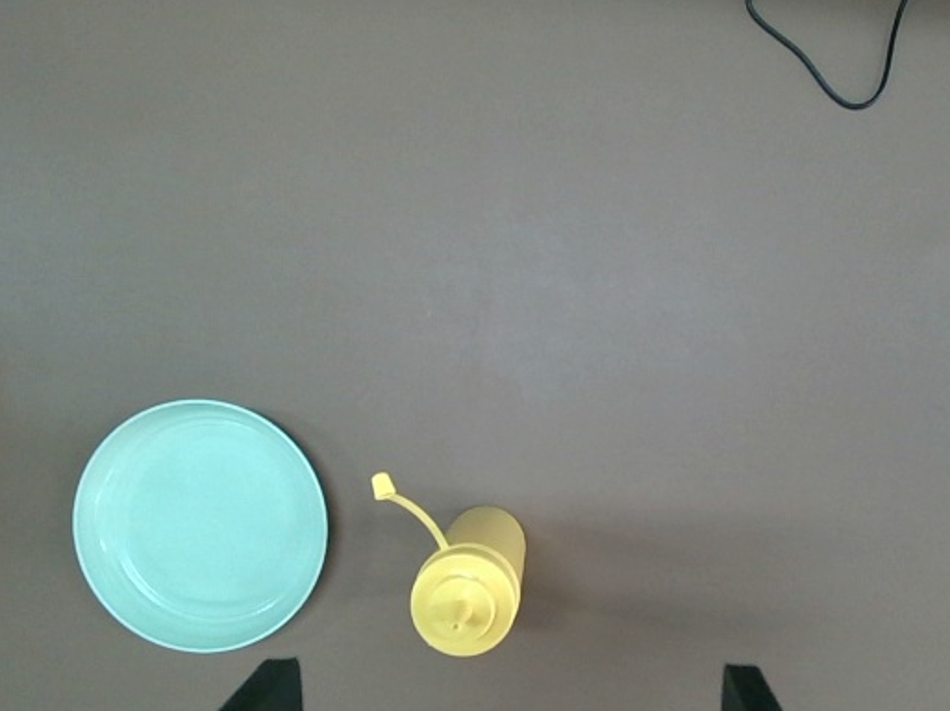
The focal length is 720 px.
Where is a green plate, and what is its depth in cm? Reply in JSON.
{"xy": [200, 506], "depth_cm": 56.9}
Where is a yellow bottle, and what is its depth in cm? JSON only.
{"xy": [463, 602], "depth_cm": 40.5}
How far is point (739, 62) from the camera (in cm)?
55.9
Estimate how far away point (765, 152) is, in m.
0.562
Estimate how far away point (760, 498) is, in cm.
57.4
